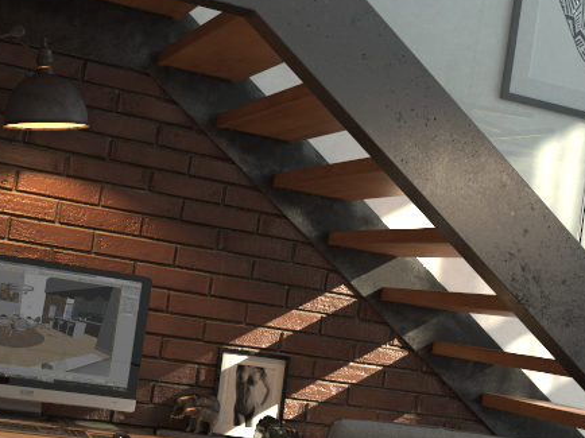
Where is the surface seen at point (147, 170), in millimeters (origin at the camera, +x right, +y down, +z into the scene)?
(-515, -172, 4294)

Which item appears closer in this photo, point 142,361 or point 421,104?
point 421,104

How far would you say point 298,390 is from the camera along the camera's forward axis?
14.7 feet

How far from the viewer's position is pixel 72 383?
3995 mm

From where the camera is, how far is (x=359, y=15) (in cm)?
328

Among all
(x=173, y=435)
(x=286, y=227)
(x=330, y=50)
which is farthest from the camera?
(x=286, y=227)

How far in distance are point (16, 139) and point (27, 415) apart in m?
0.94

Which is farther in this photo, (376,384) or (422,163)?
(376,384)

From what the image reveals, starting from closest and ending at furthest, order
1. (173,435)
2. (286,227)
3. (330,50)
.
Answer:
(330,50)
(173,435)
(286,227)

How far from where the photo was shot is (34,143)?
4165mm

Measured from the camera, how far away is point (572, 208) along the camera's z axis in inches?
140

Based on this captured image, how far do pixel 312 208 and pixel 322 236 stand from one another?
0.11 m

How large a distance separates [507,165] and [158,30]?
150 cm

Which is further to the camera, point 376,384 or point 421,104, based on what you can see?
point 376,384

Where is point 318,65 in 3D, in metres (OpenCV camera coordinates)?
(0.07, -0.41, 3.23)

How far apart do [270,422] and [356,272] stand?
27.0 inches

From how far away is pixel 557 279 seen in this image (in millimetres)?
3478

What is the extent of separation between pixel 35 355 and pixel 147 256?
0.56 metres

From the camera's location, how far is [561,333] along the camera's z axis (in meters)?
3.48

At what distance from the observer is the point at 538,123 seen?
3.52 meters

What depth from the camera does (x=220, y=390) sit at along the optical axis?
434 centimetres

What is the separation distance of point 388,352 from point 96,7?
168 cm

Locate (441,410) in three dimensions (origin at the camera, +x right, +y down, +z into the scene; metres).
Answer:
(0.59, 0.75, 4.68)
